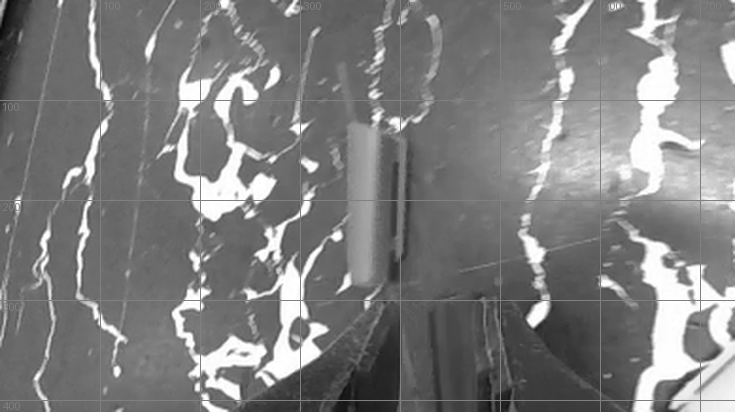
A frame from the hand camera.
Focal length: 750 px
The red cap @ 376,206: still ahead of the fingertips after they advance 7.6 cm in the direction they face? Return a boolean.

false

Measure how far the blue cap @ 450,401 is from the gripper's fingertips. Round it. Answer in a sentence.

The gap is 5 cm.

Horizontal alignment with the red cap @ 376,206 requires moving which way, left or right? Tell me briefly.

Left, that's it.

